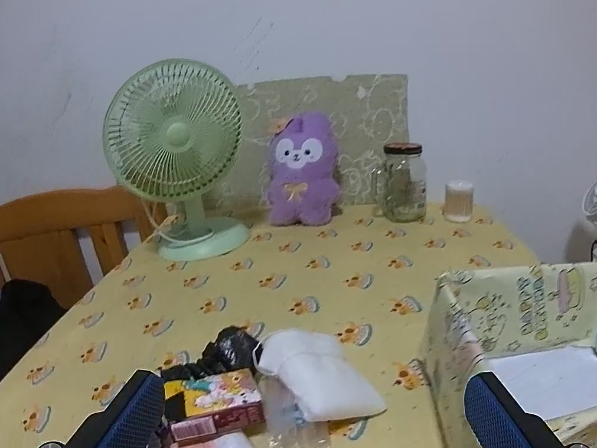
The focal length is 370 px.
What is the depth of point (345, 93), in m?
0.668
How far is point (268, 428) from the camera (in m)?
0.242
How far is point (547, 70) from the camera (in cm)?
58.7
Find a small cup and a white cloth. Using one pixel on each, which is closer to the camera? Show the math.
Small cup: pixel (459, 193), depth ≈ 61.8 cm
White cloth: pixel (308, 361), depth ≈ 26.7 cm
Compare the depths: 26.7 < 61.8
Answer: white cloth
